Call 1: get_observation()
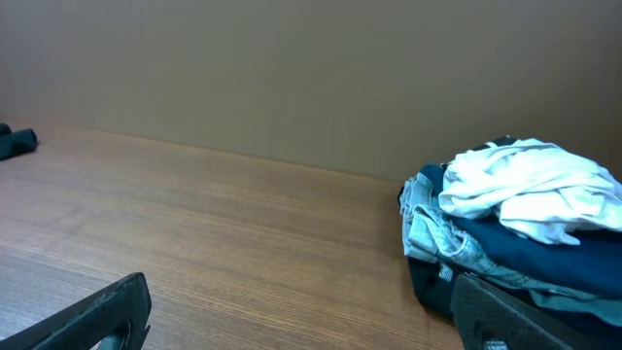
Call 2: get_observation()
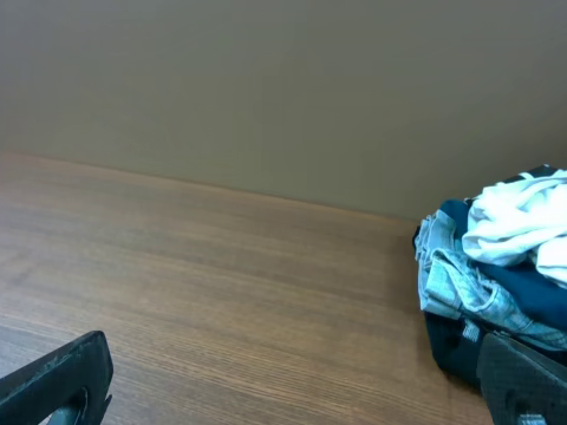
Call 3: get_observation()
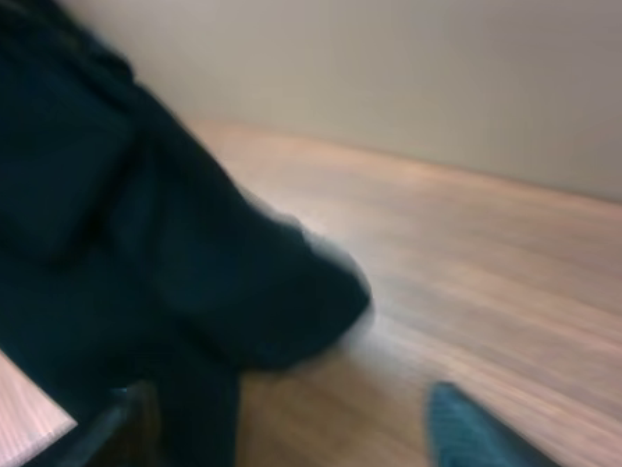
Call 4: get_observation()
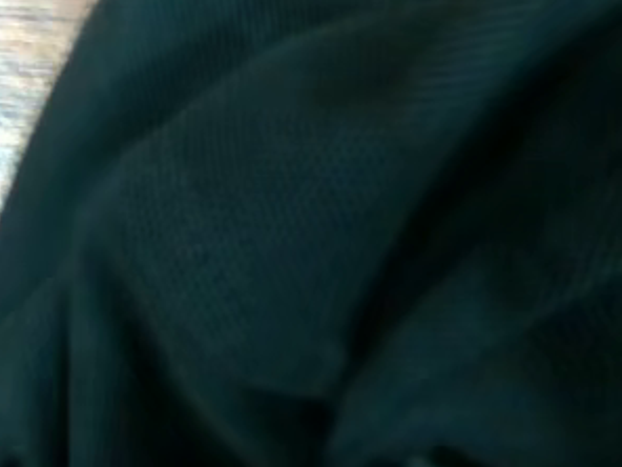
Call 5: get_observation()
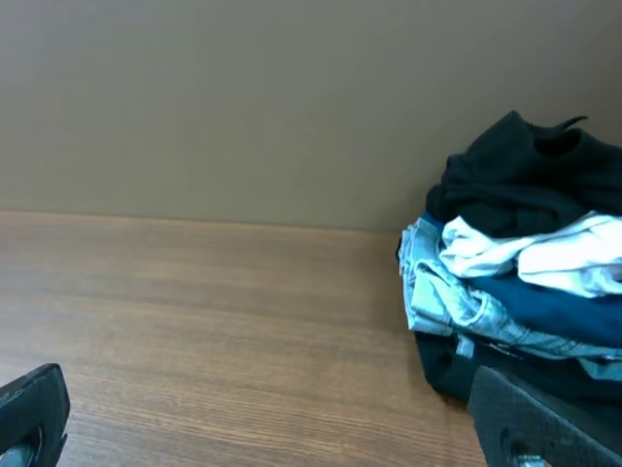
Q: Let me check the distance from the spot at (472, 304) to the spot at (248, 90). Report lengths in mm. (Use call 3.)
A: Roughly 477 mm in a straight line.
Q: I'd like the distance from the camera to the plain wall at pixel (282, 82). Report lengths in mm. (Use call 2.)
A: Roughly 565 mm from the viewpoint.
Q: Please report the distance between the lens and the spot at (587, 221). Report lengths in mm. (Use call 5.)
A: Its depth is about 348 mm.
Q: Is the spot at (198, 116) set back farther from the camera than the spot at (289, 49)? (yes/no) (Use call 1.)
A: Yes
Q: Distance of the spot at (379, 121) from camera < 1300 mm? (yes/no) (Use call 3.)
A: Yes
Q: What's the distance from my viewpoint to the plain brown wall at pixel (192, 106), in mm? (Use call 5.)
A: Maybe 574 mm.
